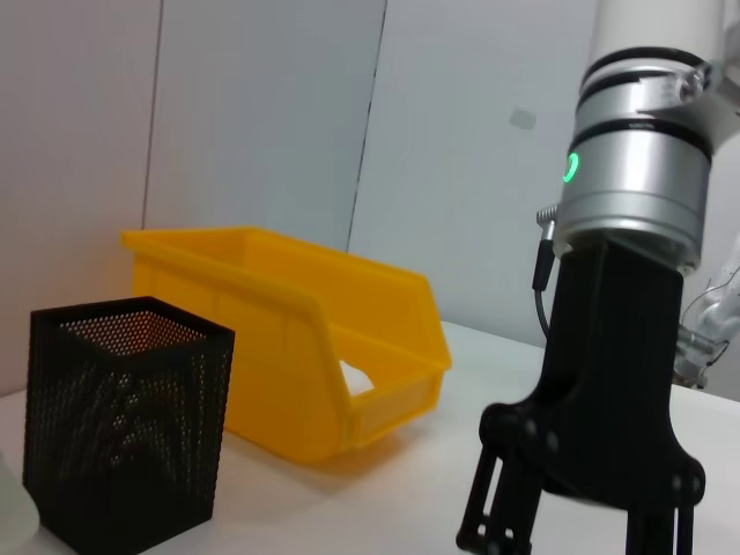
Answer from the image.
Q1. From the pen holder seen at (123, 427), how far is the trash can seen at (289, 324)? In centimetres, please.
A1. The direct distance between the pen holder seen at (123, 427) and the trash can seen at (289, 324) works out to 14.2 centimeters.

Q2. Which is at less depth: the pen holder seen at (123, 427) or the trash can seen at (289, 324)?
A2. In the depth comparison of the pen holder seen at (123, 427) and the trash can seen at (289, 324), the closer one is the pen holder.

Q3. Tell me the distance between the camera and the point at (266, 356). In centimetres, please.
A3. Measured from the camera, the point at (266, 356) is 46.4 centimeters away.

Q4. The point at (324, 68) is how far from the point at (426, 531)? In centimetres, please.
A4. Measured point to point, the point at (426, 531) and the point at (324, 68) are 54.6 centimeters apart.

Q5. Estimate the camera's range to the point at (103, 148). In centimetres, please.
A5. The camera sees the point at (103, 148) at a depth of 53.0 centimeters.

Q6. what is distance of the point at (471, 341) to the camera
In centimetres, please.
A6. Relative to the camera, the point at (471, 341) sits at a depth of 83.9 centimeters.

